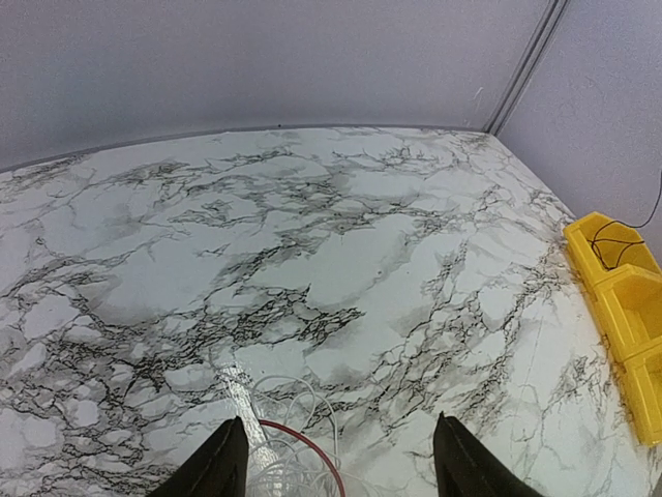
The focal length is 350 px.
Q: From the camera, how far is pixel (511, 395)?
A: 30 centimeters
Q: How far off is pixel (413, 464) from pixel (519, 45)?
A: 80 centimeters
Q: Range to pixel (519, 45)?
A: 60 centimeters
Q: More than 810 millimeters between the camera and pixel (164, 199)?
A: no
